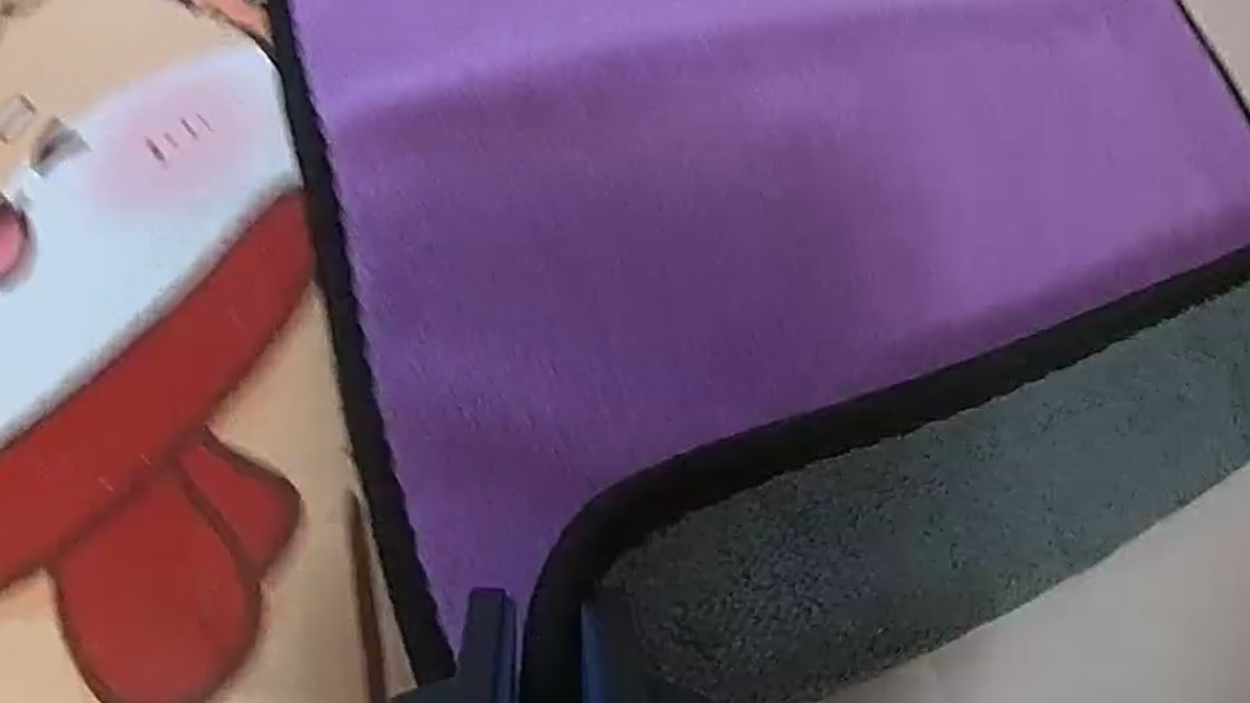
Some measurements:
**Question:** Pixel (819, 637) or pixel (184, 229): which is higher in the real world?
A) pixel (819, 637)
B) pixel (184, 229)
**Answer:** A) pixel (819, 637)

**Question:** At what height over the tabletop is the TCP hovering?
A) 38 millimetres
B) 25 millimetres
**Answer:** A) 38 millimetres

